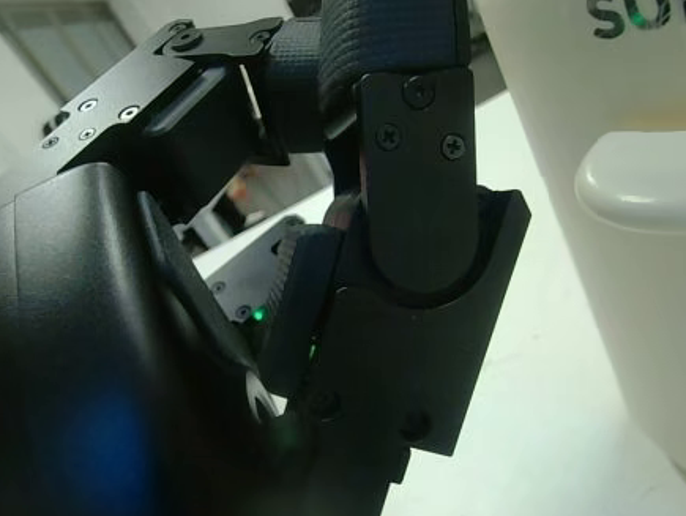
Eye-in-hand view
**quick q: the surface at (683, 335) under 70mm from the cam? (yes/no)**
no

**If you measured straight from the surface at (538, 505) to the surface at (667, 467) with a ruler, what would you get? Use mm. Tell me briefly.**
Around 40mm.

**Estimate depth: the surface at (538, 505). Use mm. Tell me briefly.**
Around 163mm.

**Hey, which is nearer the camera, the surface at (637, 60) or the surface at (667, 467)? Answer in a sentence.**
The surface at (637, 60) is the nearer one.

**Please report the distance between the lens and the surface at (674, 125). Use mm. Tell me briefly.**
77mm or so.

